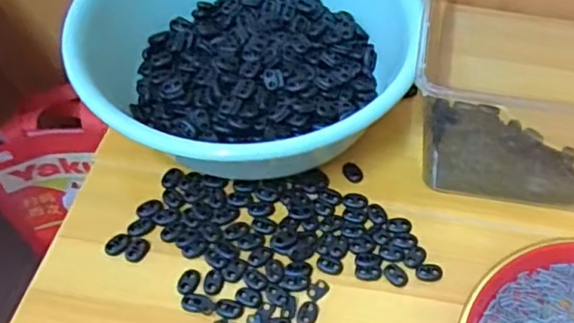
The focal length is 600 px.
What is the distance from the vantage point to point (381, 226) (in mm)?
496

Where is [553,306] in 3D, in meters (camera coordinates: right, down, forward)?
(0.207, 0.112, 0.435)

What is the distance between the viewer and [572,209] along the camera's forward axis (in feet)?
1.651

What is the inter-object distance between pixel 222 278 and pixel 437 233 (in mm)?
183

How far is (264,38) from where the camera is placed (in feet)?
1.871

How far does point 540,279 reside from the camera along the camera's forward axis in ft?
1.483

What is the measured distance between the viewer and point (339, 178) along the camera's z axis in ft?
1.737

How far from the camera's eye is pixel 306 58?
0.563 meters

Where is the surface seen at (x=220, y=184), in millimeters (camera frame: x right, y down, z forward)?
(-54, 22, 531)

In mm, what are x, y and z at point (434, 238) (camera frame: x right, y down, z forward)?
(127, 66, 493)

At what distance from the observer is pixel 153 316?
45.8 cm

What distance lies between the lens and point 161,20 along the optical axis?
599 mm

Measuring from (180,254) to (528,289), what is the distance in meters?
0.280

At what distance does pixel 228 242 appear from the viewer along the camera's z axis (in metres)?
0.499

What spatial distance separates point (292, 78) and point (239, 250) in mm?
164

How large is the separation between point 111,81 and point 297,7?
0.185m

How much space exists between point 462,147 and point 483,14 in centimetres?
20.0
